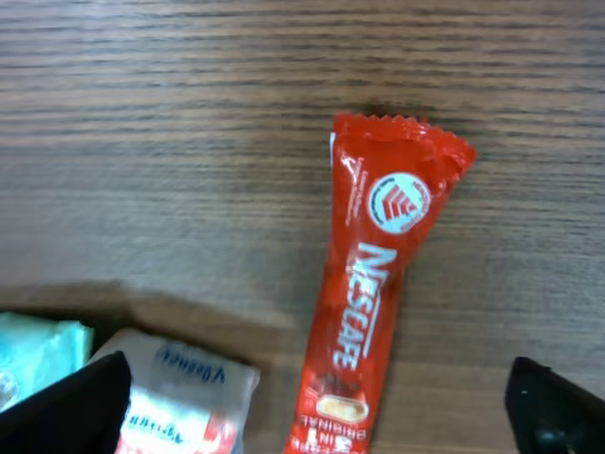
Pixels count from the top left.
Query: Looking through the gripper camera, what's the vertical distance between the gripper's aim line and the red packet near column 401, row 162?
Result: Roughly 0.045 metres up.
Query: State the lateral offset of the red packet near column 401, row 162 with respect to the gripper tips.
Result: Should be 0.019 metres to the right.
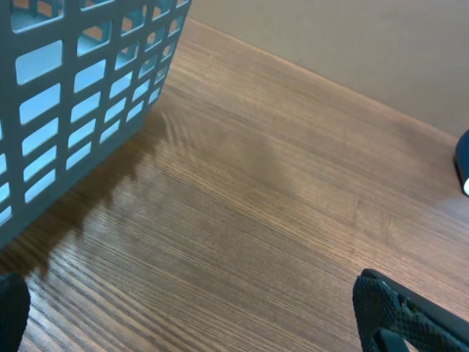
Query: Looking through the gripper camera, what's the vertical distance between the gripper's aim line and the basket near column 13, row 151?
Result: Roughly 0.016 metres up.
Query: State the lateral offset of the basket near column 13, row 151 with respect to the gripper tips.
Result: Should be 0.087 metres to the left.
